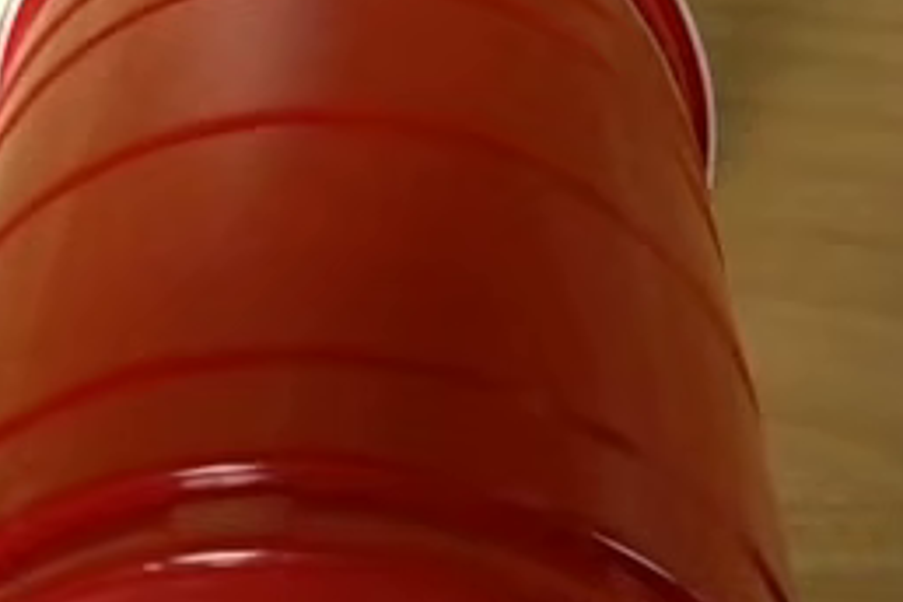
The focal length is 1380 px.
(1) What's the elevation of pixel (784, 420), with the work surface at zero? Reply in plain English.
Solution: Measured up from the work surface, pixel (784, 420) is at 0.0 cm.
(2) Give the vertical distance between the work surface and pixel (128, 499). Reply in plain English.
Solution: Relative to the work surface, the height of pixel (128, 499) is 10.7 cm.
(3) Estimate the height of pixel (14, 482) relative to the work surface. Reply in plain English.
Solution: Measured up from the work surface, pixel (14, 482) is at 10.4 cm.
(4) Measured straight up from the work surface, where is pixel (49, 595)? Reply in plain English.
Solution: Measured up from the work surface, pixel (49, 595) is at 11.1 cm.
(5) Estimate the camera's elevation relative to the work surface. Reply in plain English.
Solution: The camera is 16.3 cm above the work surface.
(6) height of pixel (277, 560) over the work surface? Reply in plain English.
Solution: Relative to the work surface, the height of pixel (277, 560) is 11.1 cm.
